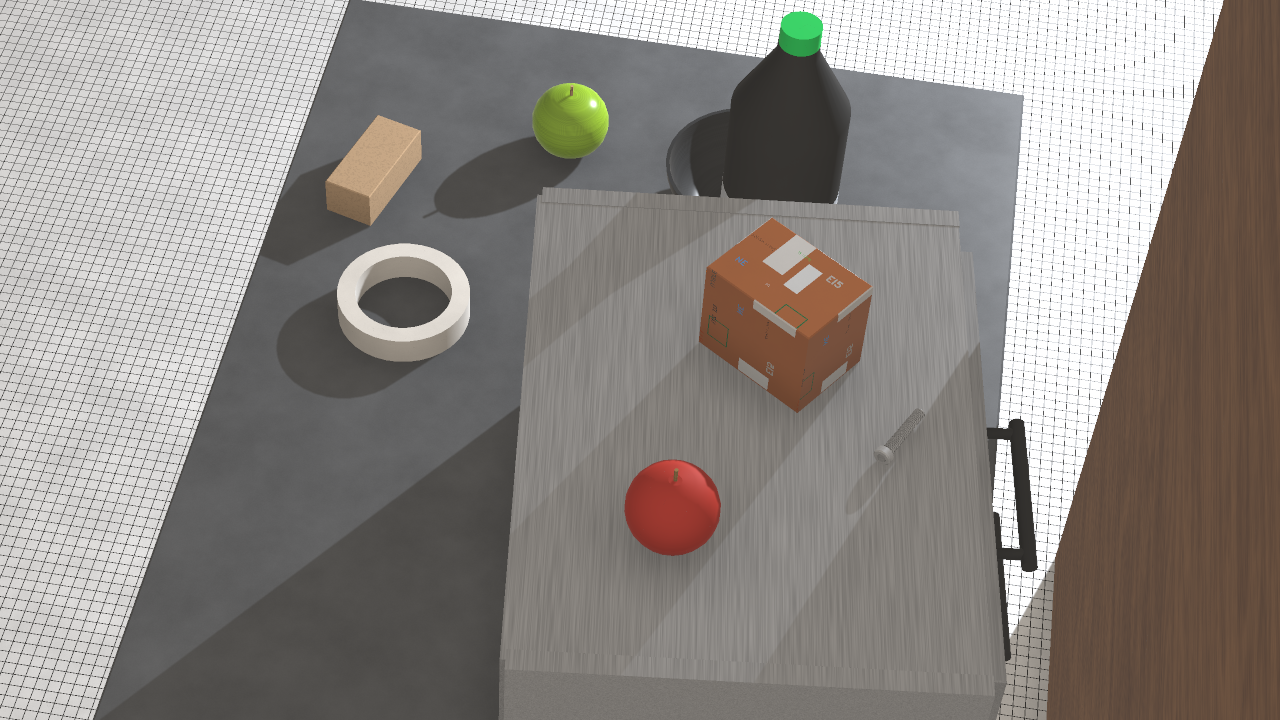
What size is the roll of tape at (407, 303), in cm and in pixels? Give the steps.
Physical size ~ 10.3 cm
Edge pixels: (337, 303), (469, 303)
Size in the image = 469 - 337 = 132 px
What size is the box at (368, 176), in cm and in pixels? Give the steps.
Physical size ~ 9.5 cm
Edge pixels: (340, 214), (406, 126)
Size in the image = sqrt((406 - 340)**2 + (214 - 126)**2) = 110 px
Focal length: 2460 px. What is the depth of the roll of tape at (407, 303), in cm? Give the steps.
Distance from the camera = focal length * physical size / size in the image = 2460 * 10.3 / 132 = 192.0 cm
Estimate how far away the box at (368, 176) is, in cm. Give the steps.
Distance from the camera = focal length * physical size / size in the image = 2460 * 9.5 / 110 = 212.5 cm
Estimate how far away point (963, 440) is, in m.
1.60
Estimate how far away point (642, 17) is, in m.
3.19
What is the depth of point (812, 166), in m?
1.78
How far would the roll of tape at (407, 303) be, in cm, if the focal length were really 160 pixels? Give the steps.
Distance from the camera = focal length * physical size / size in the image = 160 * 10.3 / 132 = 12.5 cm
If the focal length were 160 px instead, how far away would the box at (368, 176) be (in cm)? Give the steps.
Distance from the camera = focal length * physical size / size in the image = 160 * 9.5 / 110 = 13.8 cm
